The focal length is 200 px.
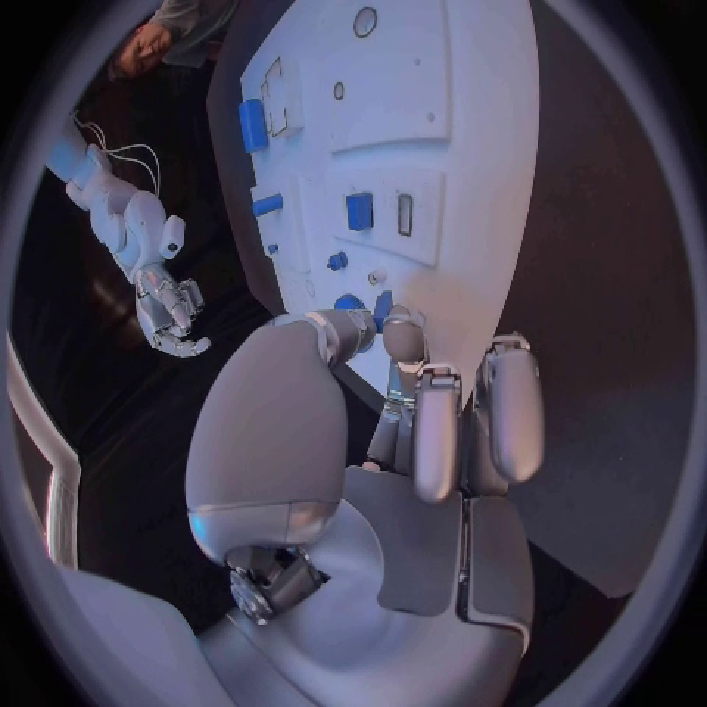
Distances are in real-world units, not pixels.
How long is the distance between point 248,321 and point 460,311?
1.170m

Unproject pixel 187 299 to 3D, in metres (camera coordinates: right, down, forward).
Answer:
(-0.273, -0.070, 0.249)

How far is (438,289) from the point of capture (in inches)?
5.58

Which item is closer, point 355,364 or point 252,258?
point 355,364

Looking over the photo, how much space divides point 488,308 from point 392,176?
3.91 inches

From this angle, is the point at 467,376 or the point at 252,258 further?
the point at 252,258

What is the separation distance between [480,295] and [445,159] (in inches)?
2.93

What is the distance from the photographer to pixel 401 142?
10.5 centimetres

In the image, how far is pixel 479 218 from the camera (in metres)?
0.097

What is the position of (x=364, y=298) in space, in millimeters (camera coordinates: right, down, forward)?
(8, -48, 211)

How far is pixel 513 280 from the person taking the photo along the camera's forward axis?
97mm

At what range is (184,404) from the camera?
676 millimetres

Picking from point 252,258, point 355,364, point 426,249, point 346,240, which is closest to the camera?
point 426,249

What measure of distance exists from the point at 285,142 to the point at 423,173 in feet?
0.610

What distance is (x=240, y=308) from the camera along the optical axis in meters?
1.090

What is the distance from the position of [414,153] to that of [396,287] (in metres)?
0.090

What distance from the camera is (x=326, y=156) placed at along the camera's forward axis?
0.154 m

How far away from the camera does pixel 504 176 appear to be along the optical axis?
7.4cm

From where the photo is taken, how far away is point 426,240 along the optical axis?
0.125 meters

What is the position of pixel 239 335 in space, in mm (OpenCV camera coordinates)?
(-646, -82, 985)

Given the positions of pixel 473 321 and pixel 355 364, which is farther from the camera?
pixel 355 364

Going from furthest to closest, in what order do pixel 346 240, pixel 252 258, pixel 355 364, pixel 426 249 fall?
pixel 252 258 > pixel 355 364 > pixel 346 240 > pixel 426 249

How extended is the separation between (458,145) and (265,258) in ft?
1.335
